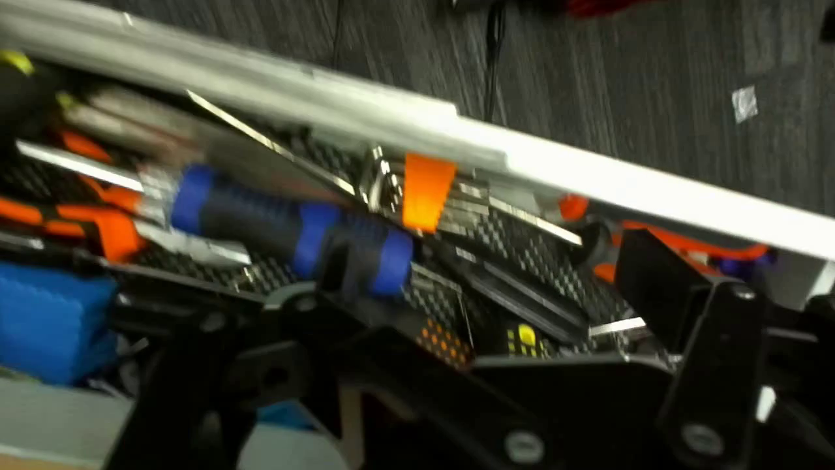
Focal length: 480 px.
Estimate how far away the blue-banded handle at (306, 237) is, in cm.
23.6
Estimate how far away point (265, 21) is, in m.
1.101
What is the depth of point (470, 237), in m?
0.275
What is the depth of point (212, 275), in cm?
26.8
